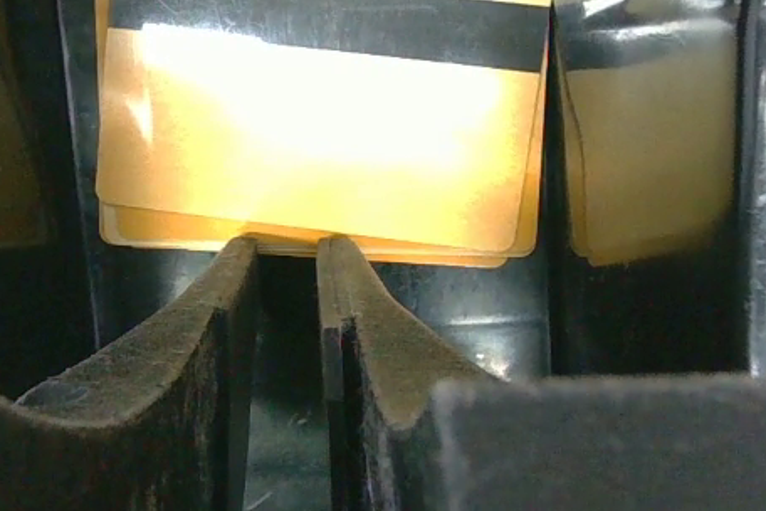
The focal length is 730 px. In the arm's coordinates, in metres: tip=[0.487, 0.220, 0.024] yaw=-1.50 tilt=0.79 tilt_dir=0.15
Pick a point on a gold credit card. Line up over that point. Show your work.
Gold credit card: at (320, 89)
Where the gripper would land: (289, 252)
Offset right in the picture ≈ 0.007 m
Offset up in the picture ≈ 0.034 m
Picture right, in the arm's axes = (cos(yaw), sin(yaw)) = (cos(-1.50), sin(-1.50)) = (0.071, -0.997)
Picture up, in the arm's axes = (-sin(yaw), cos(yaw)) = (0.997, 0.071)
Move = offset right * picture right + offset up * picture up = 0.007 * (0.071, -0.997) + 0.034 * (0.997, 0.071) = (0.034, -0.005) m
Target = tip + move = (0.487, 0.220) + (0.034, -0.005) = (0.521, 0.215) m
Distance to move = sqrt(0.034^2 + (-0.005)^2) = 0.034 m
Already lined up (within 0.02 m)? 0.034 >= 0.02, so no
